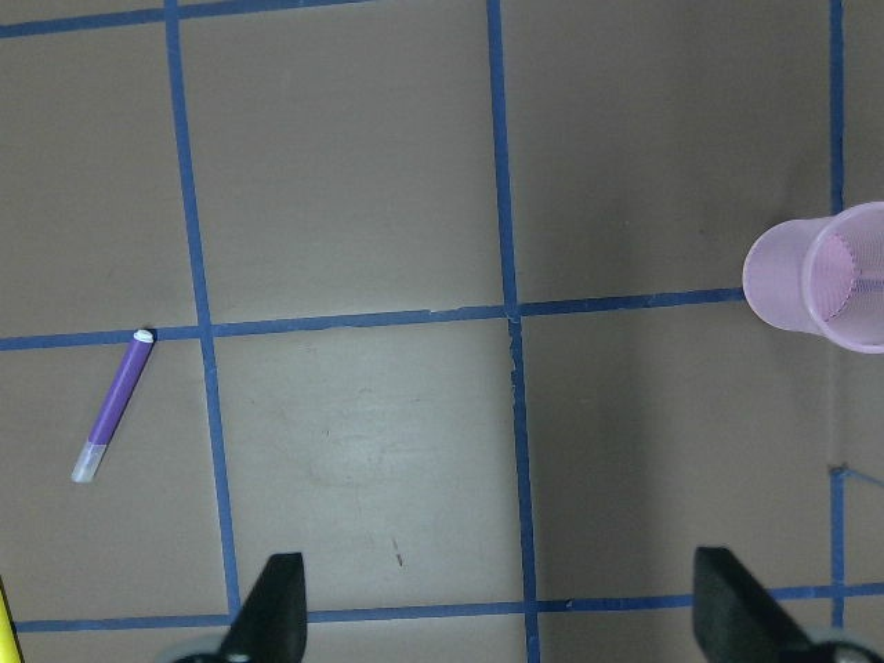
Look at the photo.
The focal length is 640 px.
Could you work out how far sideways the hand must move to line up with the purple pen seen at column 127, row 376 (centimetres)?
26 cm left.
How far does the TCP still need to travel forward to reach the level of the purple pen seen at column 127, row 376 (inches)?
About 13 in.
